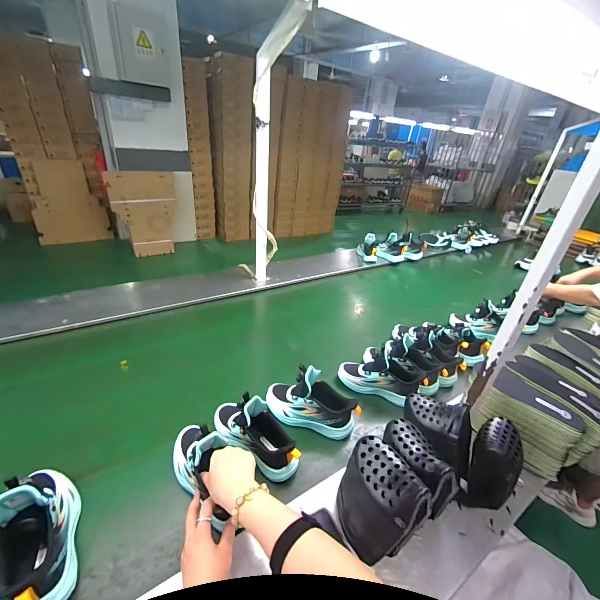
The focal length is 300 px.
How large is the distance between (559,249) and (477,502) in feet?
1.56

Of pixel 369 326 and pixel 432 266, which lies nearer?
pixel 369 326

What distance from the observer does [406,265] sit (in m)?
1.67

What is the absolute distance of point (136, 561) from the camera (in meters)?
0.46

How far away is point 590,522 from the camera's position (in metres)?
1.09

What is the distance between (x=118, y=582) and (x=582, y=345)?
1191 millimetres

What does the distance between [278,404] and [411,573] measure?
1.227ft

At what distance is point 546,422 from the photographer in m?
0.59

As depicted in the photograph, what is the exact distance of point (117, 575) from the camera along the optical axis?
0.45 metres

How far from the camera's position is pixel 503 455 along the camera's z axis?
49.2cm

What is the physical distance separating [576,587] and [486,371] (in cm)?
66.9

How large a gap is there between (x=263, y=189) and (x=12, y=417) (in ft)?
3.10

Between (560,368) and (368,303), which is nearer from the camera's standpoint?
(560,368)

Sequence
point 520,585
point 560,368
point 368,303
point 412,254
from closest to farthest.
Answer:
point 520,585 → point 560,368 → point 368,303 → point 412,254

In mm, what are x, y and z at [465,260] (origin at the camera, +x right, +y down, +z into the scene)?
(1050, -250, 1880)

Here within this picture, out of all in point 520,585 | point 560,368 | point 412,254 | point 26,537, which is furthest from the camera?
point 412,254

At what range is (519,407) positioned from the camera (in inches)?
24.19

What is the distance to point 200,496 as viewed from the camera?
1.616 ft

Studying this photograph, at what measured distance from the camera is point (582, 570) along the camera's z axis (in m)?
1.21

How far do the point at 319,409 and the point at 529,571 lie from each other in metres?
0.64

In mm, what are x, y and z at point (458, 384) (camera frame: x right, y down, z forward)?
(451, 241, 846)

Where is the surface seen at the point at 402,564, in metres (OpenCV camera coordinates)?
(0.159, 0.413, 0.464)

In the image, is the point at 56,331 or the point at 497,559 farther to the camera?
the point at 56,331
